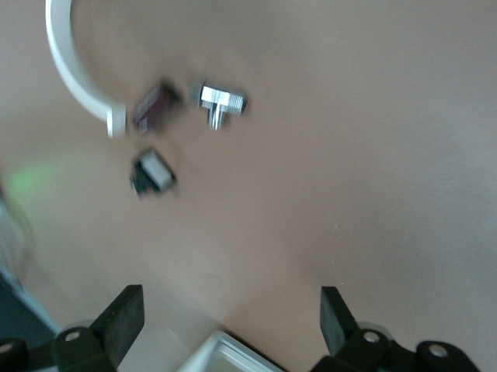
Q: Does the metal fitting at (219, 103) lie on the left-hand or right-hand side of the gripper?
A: Left.
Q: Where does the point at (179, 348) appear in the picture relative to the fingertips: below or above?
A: In the picture, the point at (179, 348) is below the fingertips.
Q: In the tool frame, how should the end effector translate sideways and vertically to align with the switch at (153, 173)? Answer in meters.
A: Shift 0.106 m left and 0.064 m up.
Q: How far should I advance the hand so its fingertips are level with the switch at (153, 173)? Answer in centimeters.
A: Approx. 20.1 cm.
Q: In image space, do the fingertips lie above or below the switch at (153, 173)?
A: The fingertips appear below the switch at (153, 173) in the camera image.
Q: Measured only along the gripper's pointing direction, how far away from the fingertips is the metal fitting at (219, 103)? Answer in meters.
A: Something like 0.152 m.
